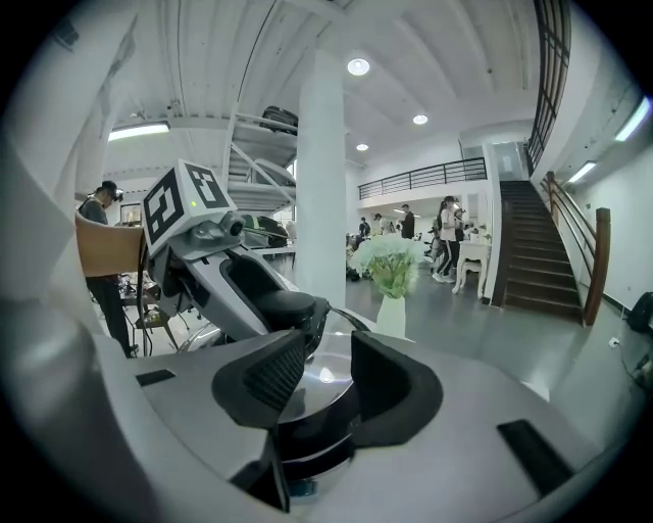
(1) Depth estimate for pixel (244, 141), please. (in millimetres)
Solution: 938 millimetres
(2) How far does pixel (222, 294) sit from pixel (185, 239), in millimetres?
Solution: 62 millimetres
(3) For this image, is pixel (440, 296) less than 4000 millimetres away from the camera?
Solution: yes
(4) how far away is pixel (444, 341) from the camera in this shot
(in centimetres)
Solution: 109.8 centimetres
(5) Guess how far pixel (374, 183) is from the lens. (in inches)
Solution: 279.7 inches
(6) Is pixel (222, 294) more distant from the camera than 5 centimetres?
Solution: yes
